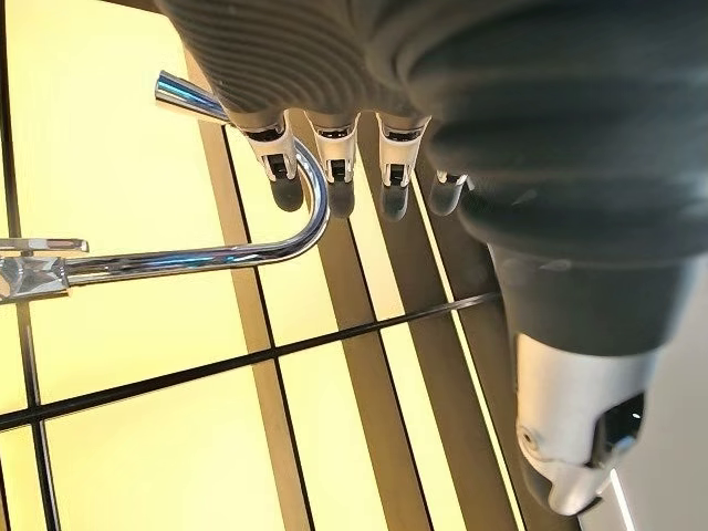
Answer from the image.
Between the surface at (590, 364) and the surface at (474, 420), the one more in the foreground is the surface at (590, 364).
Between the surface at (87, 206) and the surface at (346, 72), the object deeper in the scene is the surface at (87, 206).
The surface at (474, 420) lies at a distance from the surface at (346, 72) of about 76.1 centimetres.
